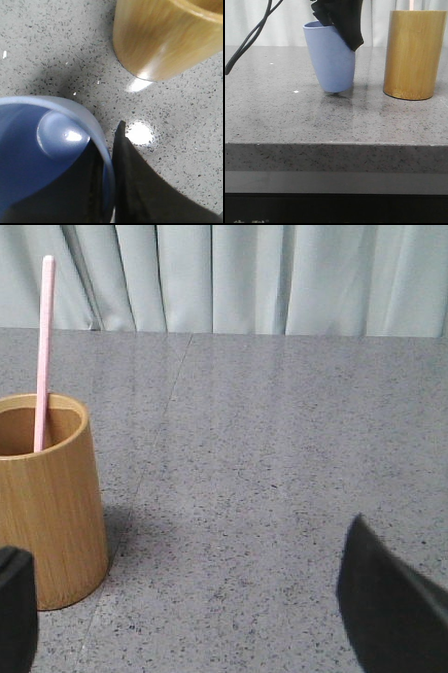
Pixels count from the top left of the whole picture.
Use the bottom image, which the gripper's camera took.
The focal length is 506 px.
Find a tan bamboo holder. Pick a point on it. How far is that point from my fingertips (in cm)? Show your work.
Where the fingertips would meet: pixel (186, 580), depth: about 11.7 cm
Tan bamboo holder: pixel (38, 504), depth: about 30.6 cm
Forward = object depth - fingertip depth = 30.6 - 11.7 = 18.9 cm
Right of the fingertips: about -8.4 cm
Down from the fingertips: about 0.7 cm
Straight-line distance = sqrt(forward^2 + right^2 + down^2) = sqrt(18.9^2 + (-8.4)^2 + 0.7^2) = 20.7 cm
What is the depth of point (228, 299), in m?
0.739
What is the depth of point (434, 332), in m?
0.718
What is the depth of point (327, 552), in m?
0.391
